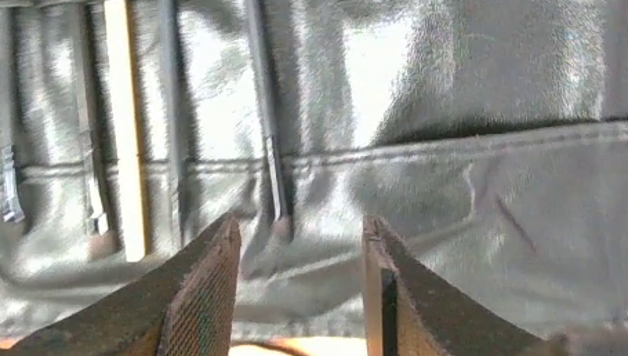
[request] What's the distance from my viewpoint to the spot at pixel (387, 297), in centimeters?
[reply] 9.5
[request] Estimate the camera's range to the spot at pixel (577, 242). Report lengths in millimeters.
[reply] 210
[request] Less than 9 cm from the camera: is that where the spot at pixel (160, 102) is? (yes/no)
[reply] No.
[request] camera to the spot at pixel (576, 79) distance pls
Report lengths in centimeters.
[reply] 20.3
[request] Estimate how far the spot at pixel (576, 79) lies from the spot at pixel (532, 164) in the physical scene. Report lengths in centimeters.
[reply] 3.3
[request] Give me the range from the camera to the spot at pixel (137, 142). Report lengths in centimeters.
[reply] 23.2
